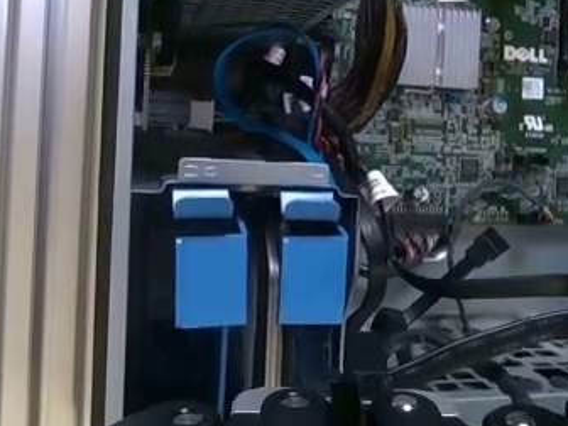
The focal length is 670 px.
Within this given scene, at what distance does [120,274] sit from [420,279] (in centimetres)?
20.5

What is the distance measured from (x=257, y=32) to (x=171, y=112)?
61 mm

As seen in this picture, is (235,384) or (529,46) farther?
(529,46)

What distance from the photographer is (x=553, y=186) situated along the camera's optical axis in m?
0.37

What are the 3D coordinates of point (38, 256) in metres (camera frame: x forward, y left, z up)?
(0.331, 0.121, -0.021)

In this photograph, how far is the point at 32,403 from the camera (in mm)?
337

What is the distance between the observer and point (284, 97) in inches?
10.33

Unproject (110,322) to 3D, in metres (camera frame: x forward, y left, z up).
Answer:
(0.174, 0.044, -0.028)

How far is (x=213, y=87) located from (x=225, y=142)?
2.4cm

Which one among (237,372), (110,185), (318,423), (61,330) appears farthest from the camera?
(61,330)

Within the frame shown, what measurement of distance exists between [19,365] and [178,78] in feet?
0.57

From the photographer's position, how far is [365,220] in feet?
0.78

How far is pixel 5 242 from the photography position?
1.070ft

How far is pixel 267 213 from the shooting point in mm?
200

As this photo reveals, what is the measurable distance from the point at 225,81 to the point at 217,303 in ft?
0.32

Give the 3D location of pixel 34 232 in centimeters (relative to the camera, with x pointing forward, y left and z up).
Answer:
(32.9, 12.3, -0.9)

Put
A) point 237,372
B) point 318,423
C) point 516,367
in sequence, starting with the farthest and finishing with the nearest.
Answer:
point 516,367 > point 237,372 > point 318,423

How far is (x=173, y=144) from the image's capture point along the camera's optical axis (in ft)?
0.74

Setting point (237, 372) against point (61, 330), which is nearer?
point (237, 372)

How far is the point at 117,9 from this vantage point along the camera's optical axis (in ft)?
0.55

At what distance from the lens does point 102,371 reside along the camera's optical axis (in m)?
0.18

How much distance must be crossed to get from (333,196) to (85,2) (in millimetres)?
199

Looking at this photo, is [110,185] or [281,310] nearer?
[110,185]
